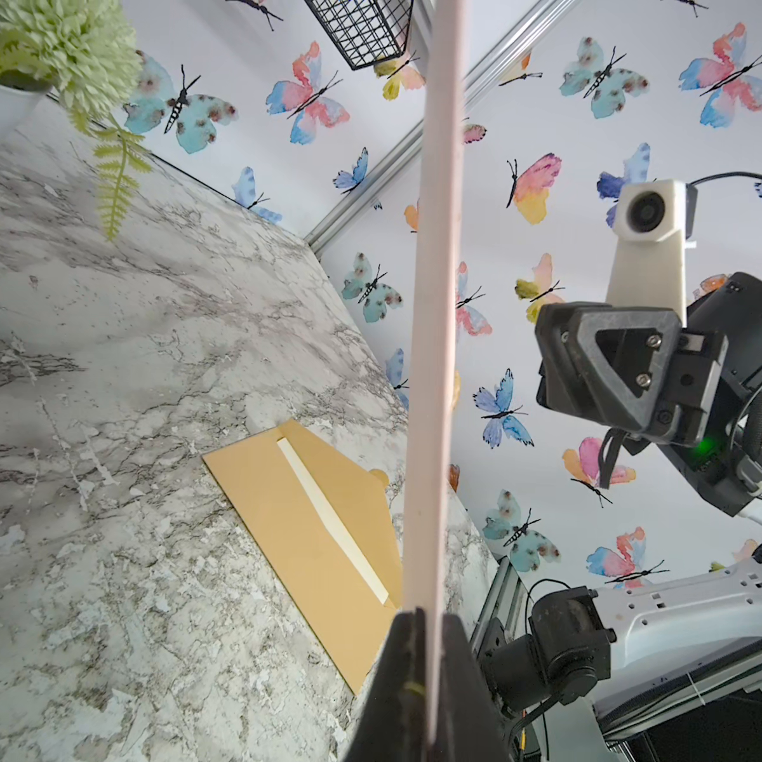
Along the direction of approach, how far does the envelope at [310, 503] lie ahead of the tips, in centimeters? Just the number.
Answer:
26.7
What's the sideways correction so the jaws line up with the envelope at [310, 503], in centimeters? Just the number. Use signs: + is left.
Answer:
+10.8
